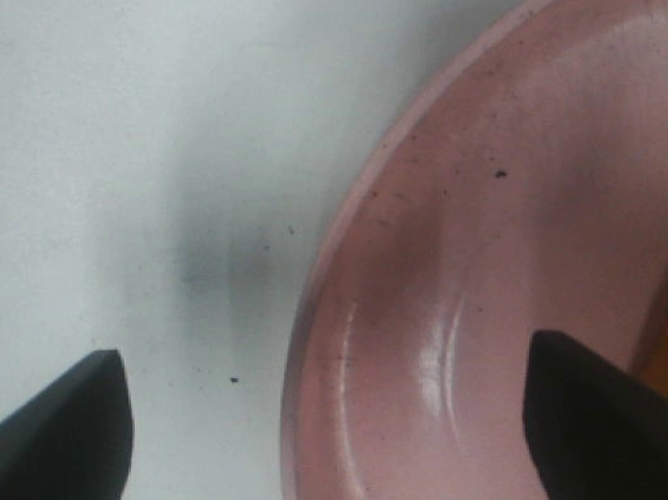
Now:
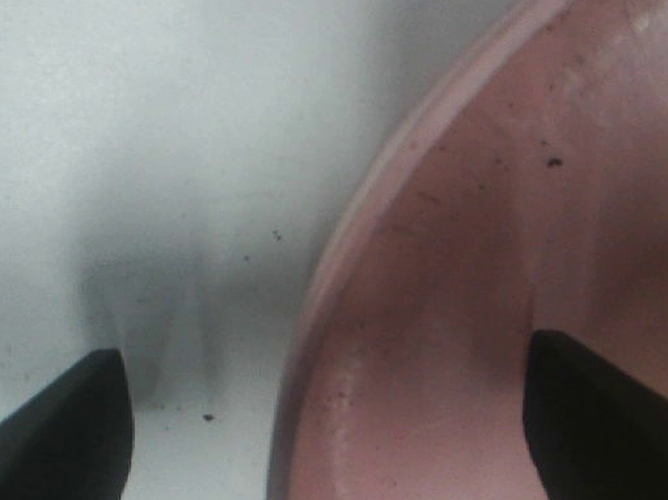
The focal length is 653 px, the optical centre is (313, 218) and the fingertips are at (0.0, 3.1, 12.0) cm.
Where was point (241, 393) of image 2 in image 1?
[259, 358]
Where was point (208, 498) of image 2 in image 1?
[233, 451]
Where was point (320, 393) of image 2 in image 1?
[322, 355]
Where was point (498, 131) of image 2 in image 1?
[453, 146]
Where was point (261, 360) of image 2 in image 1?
[275, 330]
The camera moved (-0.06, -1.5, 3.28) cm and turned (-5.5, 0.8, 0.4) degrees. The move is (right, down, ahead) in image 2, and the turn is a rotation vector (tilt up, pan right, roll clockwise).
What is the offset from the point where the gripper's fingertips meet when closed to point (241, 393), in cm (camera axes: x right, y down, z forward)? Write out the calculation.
Same point in image 1: (259, 358)
Lens distortion: small
Corrected for the turn = (259, 358) rotated by (5.5, -0.8, -0.4) degrees = (251, 294)
Disparity in y = 294 - 393 = -99 px
Pixels from centre = 294 - 218 = 76 px
Depth = (focal length × move down - pixels from centre × move ahead) / disparity = (653 × (-1.5) - 76 × 3.28) / (-99) = (-979.5 - 249.28) / (-99) = -1228.78 / (-99) = 12.4 cm
Right of the camera = (x - centre x) × depth / focal length = (241 - 313) × 12.4 / 653 = -1.4 cm
Down from the camera = (y - centre y) × depth / focal length = (393 - 218) × 12.4 / 653 = 3.3 cm
From the fingertips = (right, down, depth) - fingertips = (-1.4, 3.3, 12.4) - (0.0, 3.1, 12.0) = (-1.4, 0.2, 0.4) cm
Would closing now pinch that exact spot? yes
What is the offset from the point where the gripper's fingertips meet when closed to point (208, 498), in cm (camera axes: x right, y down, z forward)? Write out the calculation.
Same point in image 1: (233, 451)
Lens distortion: small
Corrected for the turn = (233, 451) rotated by (5.5, -0.8, -0.4) degrees = (228, 383)
Disparity in y = 383 - 498 = -115 px
Pixels from centre = 383 - 218 = 165 px
Depth = (focal length × move down - pixels from centre × move ahead) / disparity = (653 × (-1.5) - 165 × 3.28) / (-115) = (-979.5 - 541.2) / (-115) = -1520.7 / (-115) = 13.2 cm
Right of the camera = (x - centre x) × depth / focal length = (208 - 313) × 13.2 / 653 = -2.1 cm
Down from the camera = (y - centre y) × depth / focal length = (498 - 218) × 13.2 / 653 = 5.7 cm
From the fingertips = (right, down, depth) - fingertips = (-2.1, 5.7, 13.2) - (0.0, 3.1, 12.0) = (-2.1, 2.6, 1.2) cm
Would closing now pinch that exact spot? no
